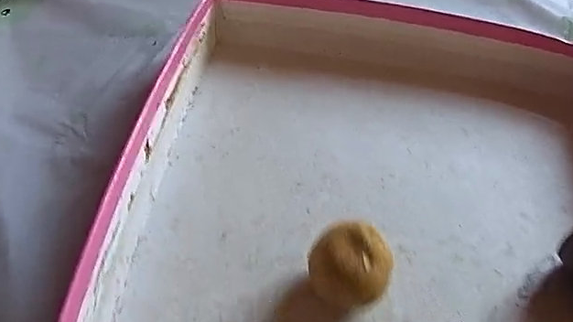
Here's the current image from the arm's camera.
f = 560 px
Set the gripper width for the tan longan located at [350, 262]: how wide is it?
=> The physical width of the tan longan located at [350, 262] comes out to 1.1 in.
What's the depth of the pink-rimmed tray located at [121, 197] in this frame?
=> The range from the camera to the pink-rimmed tray located at [121, 197] is 6.5 in.
